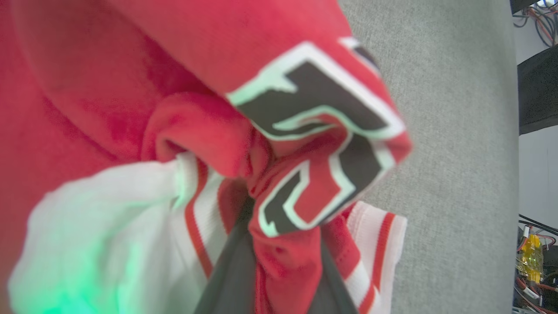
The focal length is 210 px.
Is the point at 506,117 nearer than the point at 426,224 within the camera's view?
No

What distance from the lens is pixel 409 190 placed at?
11.1 centimetres

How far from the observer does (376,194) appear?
0.104 meters

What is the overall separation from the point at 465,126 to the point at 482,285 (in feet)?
0.317

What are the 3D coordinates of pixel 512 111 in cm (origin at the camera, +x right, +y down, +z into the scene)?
(18.0, -3.0, 15.5)

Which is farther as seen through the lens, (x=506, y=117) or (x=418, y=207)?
(x=506, y=117)

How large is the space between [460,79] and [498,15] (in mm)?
104

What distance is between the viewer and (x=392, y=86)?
0.118m

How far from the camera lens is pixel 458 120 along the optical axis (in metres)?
0.131

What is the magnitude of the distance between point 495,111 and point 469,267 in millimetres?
110

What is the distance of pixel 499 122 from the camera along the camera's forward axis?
0.146 m

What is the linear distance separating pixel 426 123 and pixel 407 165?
30mm

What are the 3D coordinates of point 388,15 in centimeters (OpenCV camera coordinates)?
(6.7, -8.2, 12.6)

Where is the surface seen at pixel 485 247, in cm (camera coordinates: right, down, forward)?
(12.7, 5.9, 12.4)

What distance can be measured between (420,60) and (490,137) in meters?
0.074

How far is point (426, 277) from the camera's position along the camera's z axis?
107 mm

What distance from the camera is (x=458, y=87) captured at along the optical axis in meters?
0.136

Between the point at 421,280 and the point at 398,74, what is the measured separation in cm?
11.1

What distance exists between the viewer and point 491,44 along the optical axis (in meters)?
0.158

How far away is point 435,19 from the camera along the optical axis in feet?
0.459
